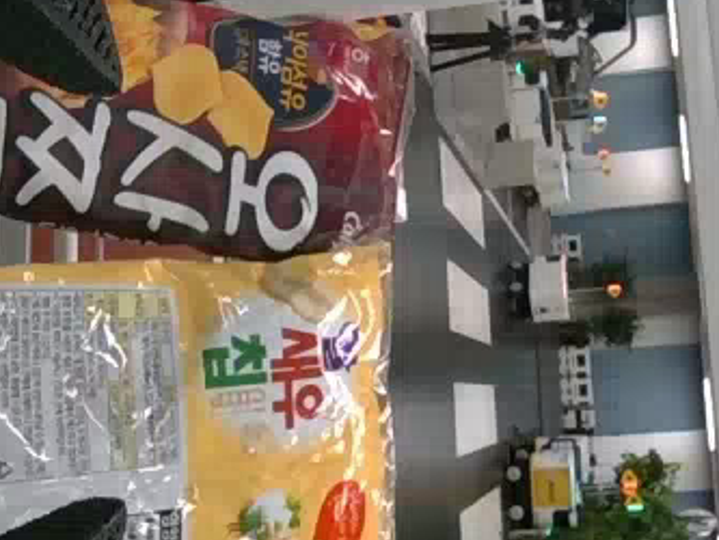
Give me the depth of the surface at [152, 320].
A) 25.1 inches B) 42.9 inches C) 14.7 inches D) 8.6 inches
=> C
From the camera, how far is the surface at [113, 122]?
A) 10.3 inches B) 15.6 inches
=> B
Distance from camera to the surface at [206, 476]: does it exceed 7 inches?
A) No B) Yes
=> B
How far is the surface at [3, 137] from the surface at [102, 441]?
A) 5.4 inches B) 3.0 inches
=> A
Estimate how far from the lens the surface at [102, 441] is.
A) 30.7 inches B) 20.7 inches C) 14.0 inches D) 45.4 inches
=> C
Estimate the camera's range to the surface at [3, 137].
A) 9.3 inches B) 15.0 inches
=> B
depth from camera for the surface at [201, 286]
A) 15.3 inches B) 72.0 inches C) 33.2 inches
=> A
